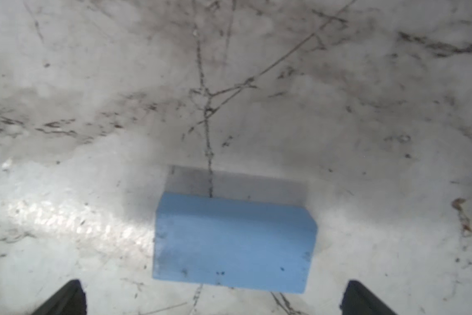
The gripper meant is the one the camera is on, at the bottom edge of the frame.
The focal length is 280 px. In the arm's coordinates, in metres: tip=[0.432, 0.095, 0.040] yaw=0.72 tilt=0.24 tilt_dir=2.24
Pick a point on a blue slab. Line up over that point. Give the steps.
Blue slab: pixel (227, 243)
Spot straight below the gripper: (212, 272)
Offset right in the picture ≈ 0.006 m
Offset up in the picture ≈ 0.012 m
Picture right, in the arm's axes = (cos(yaw), sin(yaw)) = (cos(0.72), sin(0.72)) = (0.752, 0.659)
Picture up, in the arm's axes = (-sin(yaw), cos(yaw)) = (-0.659, 0.752)
Move = offset right · picture right + offset up · picture up = 0.006 · (0.752, 0.659) + 0.012 · (-0.659, 0.752) = (-0.003, 0.013) m
New position = tip + move = (0.432, 0.095) + (-0.003, 0.013) = (0.429, 0.108) m
Distance to move = √((-0.003)² + 0.013²) = 0.013 m
Lined up to begin with (within 0.02 m)? 0.013 < 0.02, so yes
